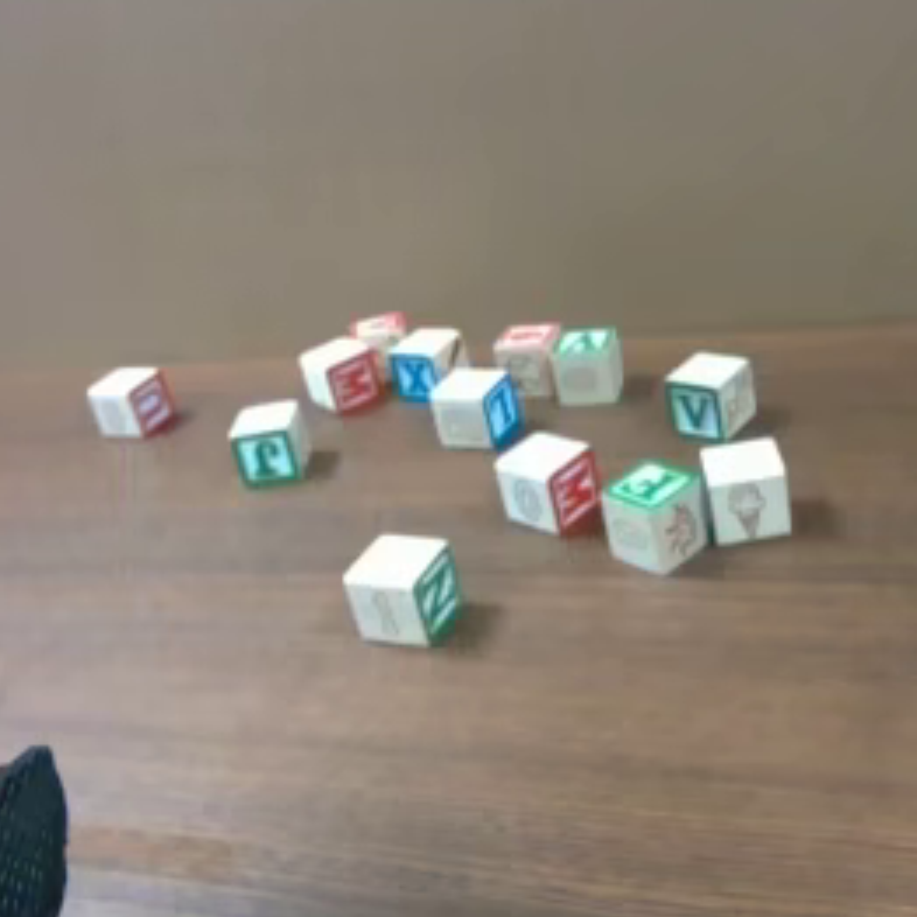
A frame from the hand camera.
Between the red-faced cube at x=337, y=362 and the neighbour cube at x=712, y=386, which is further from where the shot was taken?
red-faced cube

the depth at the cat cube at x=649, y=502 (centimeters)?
43.2

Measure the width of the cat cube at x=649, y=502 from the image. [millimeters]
38

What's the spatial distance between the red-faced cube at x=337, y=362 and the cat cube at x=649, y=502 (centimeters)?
25.4

